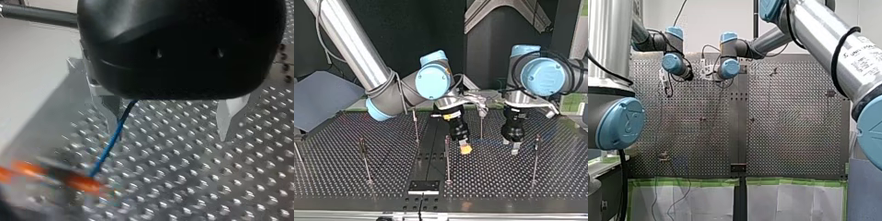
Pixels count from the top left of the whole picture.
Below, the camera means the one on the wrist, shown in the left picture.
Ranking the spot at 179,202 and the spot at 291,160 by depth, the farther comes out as the spot at 291,160.
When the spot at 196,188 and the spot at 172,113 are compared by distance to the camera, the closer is the spot at 196,188.
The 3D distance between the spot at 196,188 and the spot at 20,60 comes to 1624 millimetres.
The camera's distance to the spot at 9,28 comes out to 1900 millimetres.
